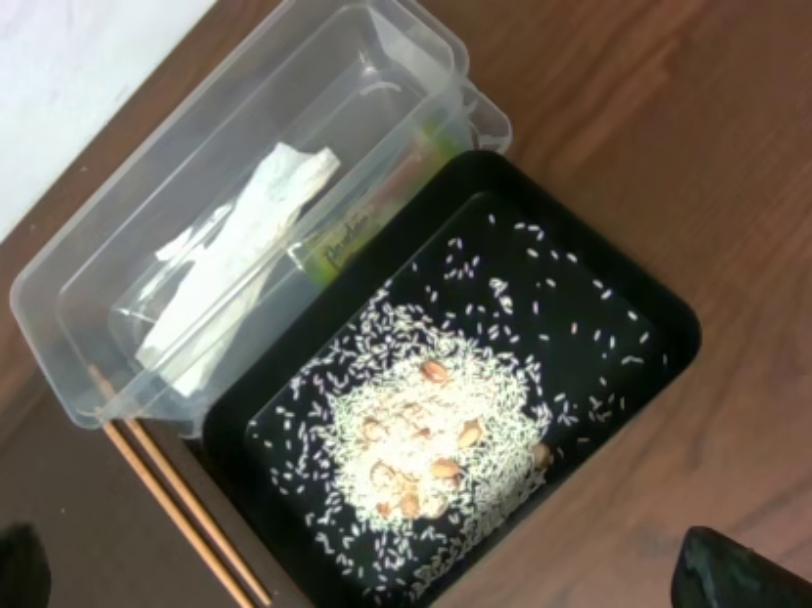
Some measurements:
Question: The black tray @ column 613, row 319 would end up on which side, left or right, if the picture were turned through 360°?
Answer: Right.

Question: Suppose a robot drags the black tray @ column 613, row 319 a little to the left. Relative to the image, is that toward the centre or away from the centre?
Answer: Toward the centre.

